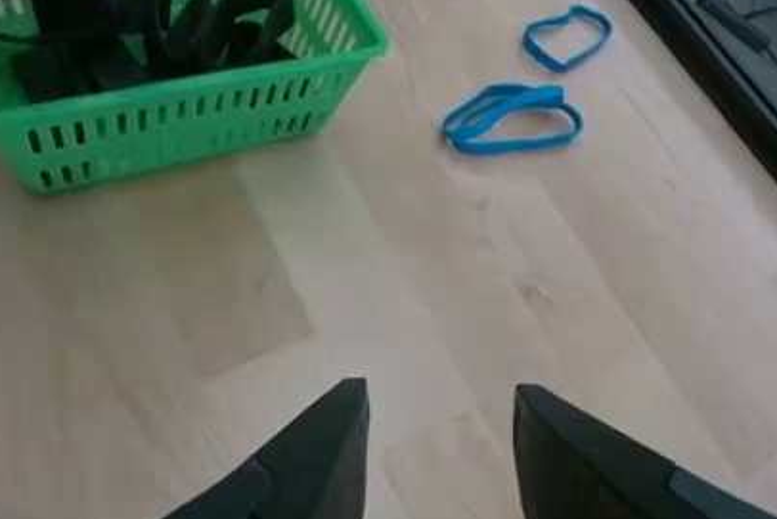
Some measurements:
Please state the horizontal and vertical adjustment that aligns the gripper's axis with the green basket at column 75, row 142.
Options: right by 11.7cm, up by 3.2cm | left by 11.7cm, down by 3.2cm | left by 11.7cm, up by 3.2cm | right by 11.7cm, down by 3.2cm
left by 11.7cm, up by 3.2cm
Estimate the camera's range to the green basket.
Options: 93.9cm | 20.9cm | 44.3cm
20.9cm
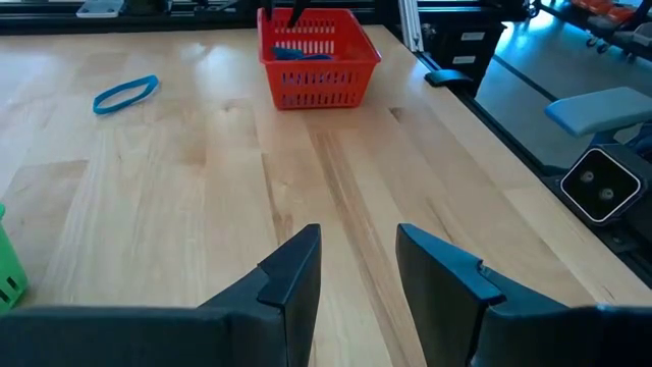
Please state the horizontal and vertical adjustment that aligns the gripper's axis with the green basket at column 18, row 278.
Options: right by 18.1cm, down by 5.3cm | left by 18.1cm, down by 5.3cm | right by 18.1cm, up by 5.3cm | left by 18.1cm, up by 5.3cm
left by 18.1cm, down by 5.3cm
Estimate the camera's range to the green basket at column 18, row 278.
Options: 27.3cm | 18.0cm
18.0cm
